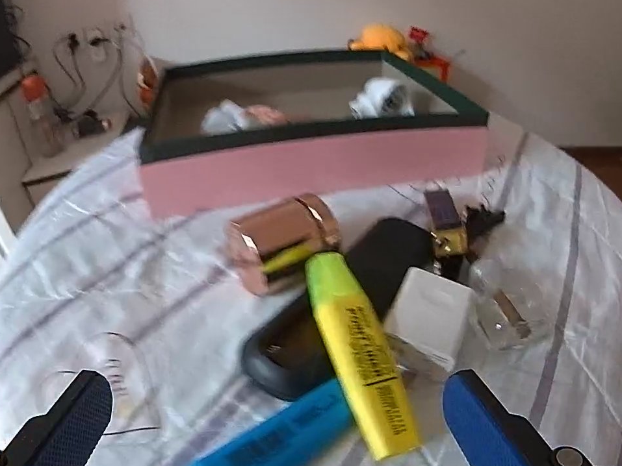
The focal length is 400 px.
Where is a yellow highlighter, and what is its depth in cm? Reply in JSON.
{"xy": [349, 328], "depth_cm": 17.0}
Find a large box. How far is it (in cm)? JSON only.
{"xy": [324, 148], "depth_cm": 27.7}
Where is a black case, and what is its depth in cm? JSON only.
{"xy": [285, 359], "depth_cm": 17.9}
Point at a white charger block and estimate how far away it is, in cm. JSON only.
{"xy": [426, 322], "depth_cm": 17.9}
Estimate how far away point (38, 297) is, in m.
0.231
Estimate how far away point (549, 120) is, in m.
1.602
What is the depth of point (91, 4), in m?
1.027
